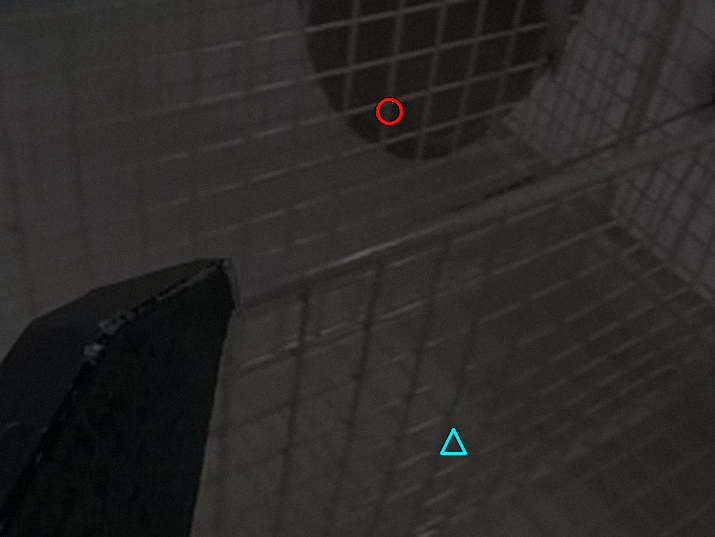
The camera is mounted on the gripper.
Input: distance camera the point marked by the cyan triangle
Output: About 29.4 centimetres.
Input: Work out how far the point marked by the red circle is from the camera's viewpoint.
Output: 27.6 centimetres, roughly.
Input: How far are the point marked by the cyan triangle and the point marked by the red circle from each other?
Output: I get 9.6 centimetres.
